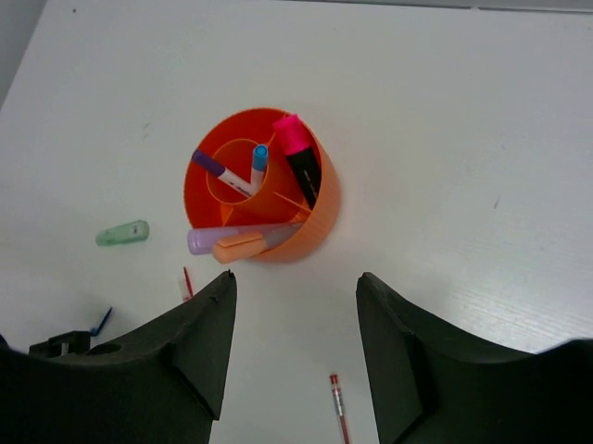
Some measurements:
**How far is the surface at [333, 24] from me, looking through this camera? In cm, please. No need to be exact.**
46 cm.

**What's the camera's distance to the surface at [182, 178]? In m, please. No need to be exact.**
0.49 m.

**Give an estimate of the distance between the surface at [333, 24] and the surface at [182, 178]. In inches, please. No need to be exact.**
11 in.

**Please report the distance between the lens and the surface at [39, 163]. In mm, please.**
595 mm.

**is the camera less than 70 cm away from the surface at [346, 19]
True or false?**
True.

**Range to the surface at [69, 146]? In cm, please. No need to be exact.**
58 cm.

